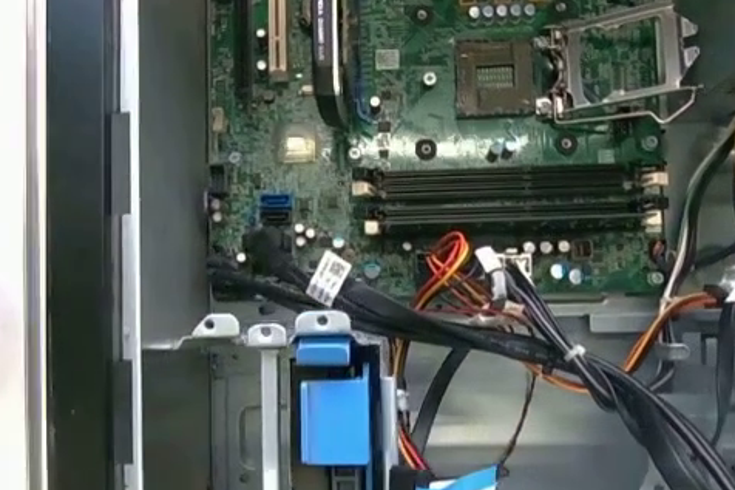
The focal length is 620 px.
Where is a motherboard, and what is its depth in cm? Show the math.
Location: (382, 68)
Edges: (210, 112), (633, 112)
Apparent span = 633 - 210 = 423 px
Actual span ≈ 22.5 cm
Depth = focal length · actual span / apparent span = 620 · 22.5 / 423 = 33.0 cm
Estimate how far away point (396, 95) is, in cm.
33.6
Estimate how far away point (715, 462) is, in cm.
22.9
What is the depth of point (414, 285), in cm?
33.0
